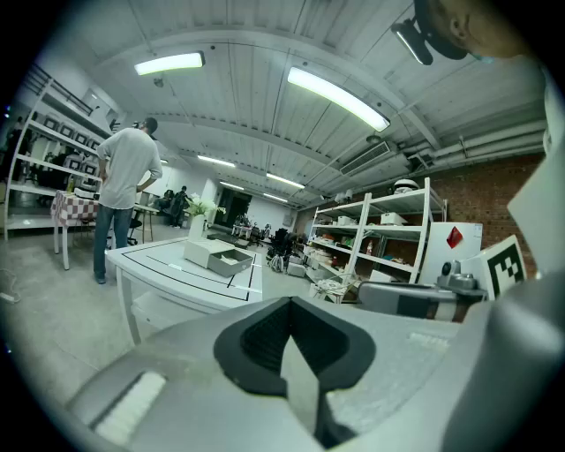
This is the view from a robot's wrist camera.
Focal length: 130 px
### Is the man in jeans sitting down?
No, he is standing.

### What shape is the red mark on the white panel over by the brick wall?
It is a diamond shape.

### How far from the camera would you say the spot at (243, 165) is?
About 13.3 feet from the camera.

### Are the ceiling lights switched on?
Yes, they're lit.

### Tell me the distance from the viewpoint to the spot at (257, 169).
13.6 feet from the camera.

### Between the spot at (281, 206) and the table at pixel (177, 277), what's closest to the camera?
The closer one is the table at pixel (177, 277).

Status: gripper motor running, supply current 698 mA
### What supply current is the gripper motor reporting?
698 mA

